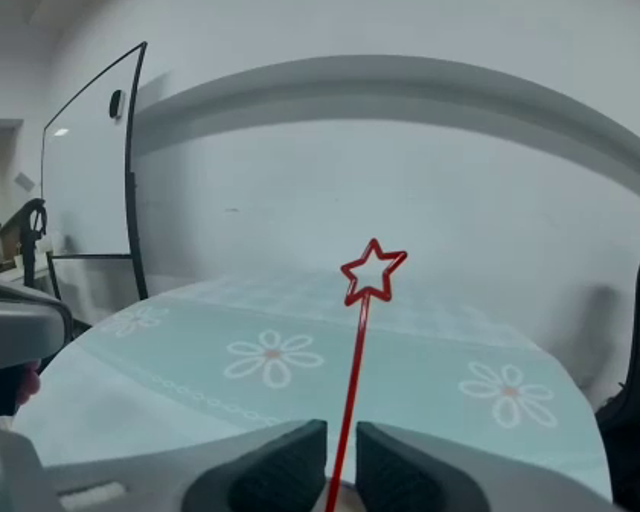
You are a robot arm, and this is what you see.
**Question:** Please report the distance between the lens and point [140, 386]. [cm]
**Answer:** The depth is 25.9 centimetres.

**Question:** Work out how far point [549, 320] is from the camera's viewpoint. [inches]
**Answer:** Maybe 27.7 inches.

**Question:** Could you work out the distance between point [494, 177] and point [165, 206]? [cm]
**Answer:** Roughly 151.0 centimetres.

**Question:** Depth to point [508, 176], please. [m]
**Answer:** Depth: 0.714 metres.

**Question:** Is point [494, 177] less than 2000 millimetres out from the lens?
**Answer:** Yes.

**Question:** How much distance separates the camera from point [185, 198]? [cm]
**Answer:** 109.9 centimetres, roughly.

